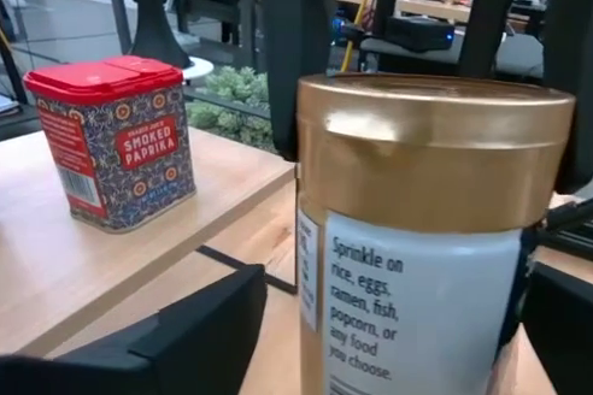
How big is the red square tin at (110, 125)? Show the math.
Actual size ≈ 9.3 cm
Edge pixels: (101, 60), (125, 231)
Size in pixels = √((125 − 101)² + (231 − 60)²) = 173 px
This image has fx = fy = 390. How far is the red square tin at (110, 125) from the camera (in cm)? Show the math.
Depth = focal length × actual size / size in pixels = 390 × 9.3 / 173 = 21.0 cm
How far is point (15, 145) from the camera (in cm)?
29.1
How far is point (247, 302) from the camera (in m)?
0.09
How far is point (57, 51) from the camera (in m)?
3.25
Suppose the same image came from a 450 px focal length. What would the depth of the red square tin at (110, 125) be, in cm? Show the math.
Depth = focal length × actual size / size in pixels = 450 × 9.3 / 173 = 24.2 cm
